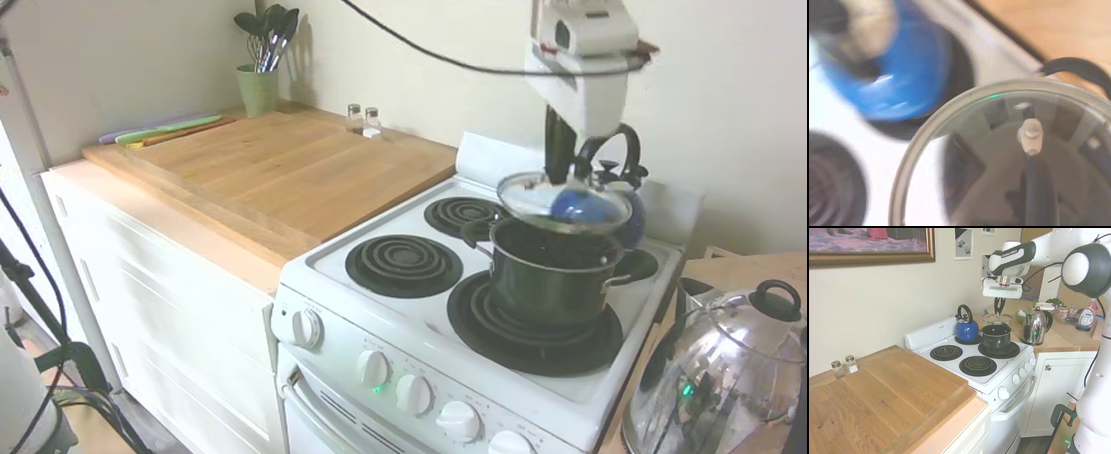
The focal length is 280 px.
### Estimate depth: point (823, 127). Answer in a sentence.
In this image, the depth of point (823, 127) is roughly 40.6 centimeters.

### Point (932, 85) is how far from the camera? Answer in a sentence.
In this image, the depth of point (932, 85) is roughly 32.5 centimeters.

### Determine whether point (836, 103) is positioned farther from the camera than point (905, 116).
Yes

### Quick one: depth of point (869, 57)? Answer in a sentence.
The depth of point (869, 57) is 25.7 centimeters.

